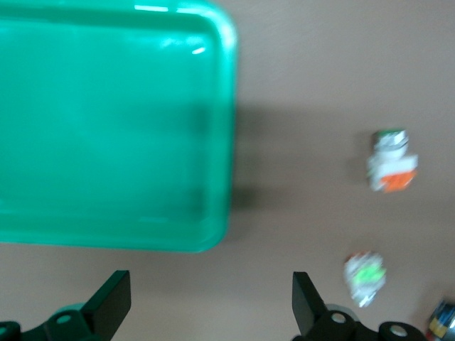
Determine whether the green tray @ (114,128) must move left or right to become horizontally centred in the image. right
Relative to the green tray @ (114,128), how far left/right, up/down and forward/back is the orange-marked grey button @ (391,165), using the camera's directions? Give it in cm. 30.3 centimeters to the right, 4.2 centimeters down, 1.1 centimeters back
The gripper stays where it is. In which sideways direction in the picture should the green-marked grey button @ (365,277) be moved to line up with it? left
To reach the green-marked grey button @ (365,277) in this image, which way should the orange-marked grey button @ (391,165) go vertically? down
